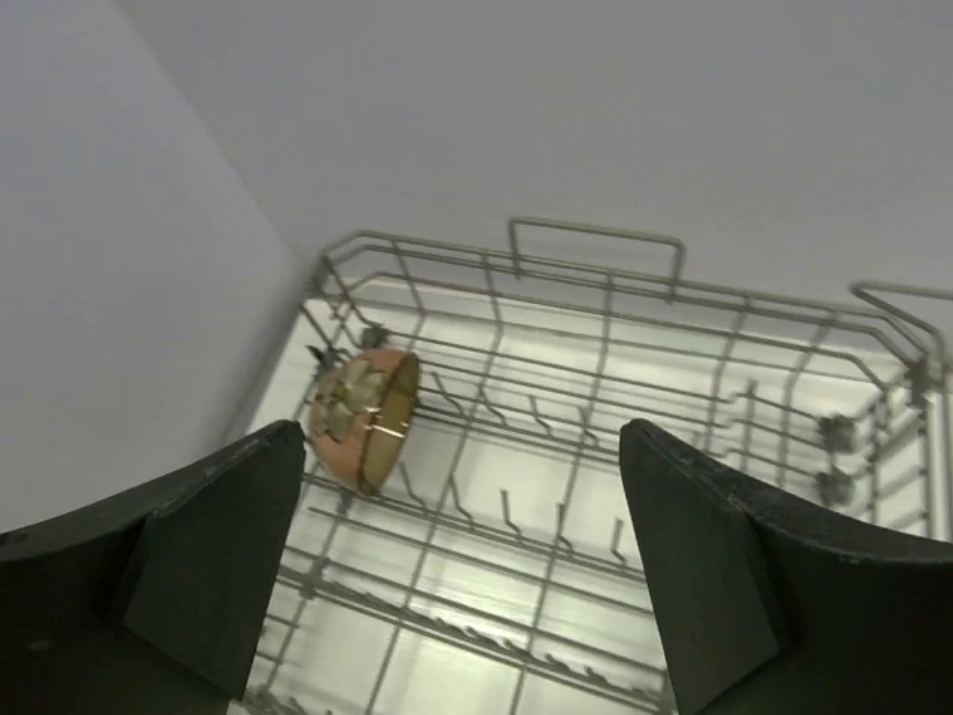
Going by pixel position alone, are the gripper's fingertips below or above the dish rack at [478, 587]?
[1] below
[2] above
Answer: 2
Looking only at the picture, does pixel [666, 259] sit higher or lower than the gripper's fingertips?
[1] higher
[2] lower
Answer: 1
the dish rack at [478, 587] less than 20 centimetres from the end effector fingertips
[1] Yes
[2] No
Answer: 2
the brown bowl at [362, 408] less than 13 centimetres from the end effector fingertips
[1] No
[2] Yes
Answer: 1
